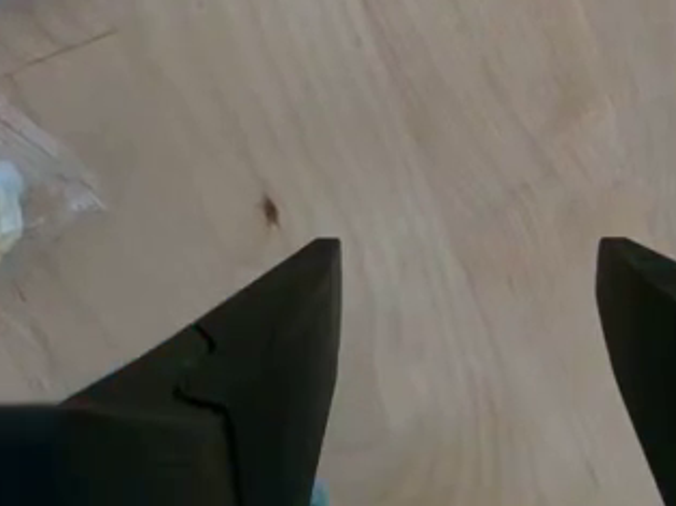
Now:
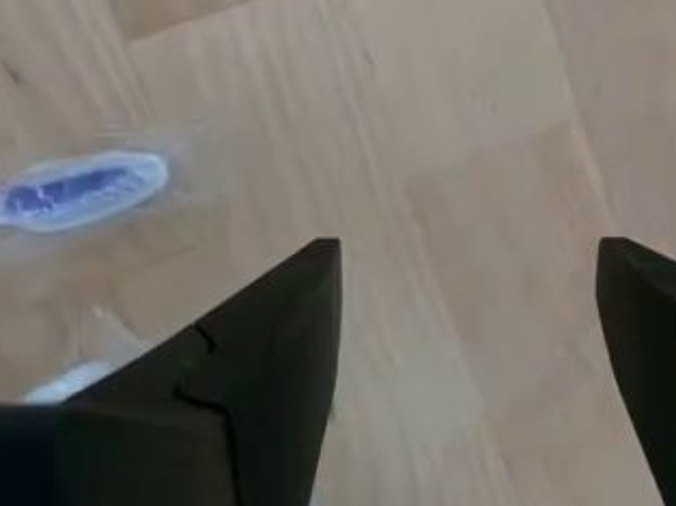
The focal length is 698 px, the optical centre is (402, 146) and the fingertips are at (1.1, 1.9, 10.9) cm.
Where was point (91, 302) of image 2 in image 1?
out of view
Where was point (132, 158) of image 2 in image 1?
out of view
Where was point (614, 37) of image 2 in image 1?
out of view
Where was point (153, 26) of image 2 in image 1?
out of view
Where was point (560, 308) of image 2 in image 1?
[525, 112]
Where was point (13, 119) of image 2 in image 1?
out of view
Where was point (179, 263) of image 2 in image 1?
[88, 50]
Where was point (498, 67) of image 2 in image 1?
out of view
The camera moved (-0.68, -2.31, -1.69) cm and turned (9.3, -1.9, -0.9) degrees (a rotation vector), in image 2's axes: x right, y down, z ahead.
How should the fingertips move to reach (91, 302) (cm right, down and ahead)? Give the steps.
Match in image 1: out of view, so can't triangulate
Estimated depth ≈ 14.8 cm
Right of the camera = (x − centre x) × depth ÷ focal length = (91 − 402) × 14.8 ÷ 698 = -6.6 cm
Down from the camera = (y − centre y) × depth ÷ focal length = (302 − 146) × 14.8 ÷ 698 = 3.3 cm
From the fingertips = (right, down, depth) − fingertips = (-6.6, 3.3, 14.8) − (1.1, 1.9, 10.9) = (-7.7, 1.4, 3.9) cm
Between the fingers? no
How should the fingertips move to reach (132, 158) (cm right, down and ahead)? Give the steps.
Match in image 1: out of view, so can't triangulate
Estimated depth ≈ 14.9 cm
Right of the camera = (x − centre x) × depth ÷ focal length = (132 − 402) × 14.9 ÷ 698 = -5.8 cm
Down from the camera = (y − centre y) × depth ÷ focal length = (158 − 146) × 14.9 ÷ 698 = 0.3 cm
From the fingertips = (right, down, depth) − fingertips = (-5.8, 0.3, 14.9) − (1.1, 1.9, 10.9) = (-6.9, -1.6, 4.0) cm
Between the fingers? no
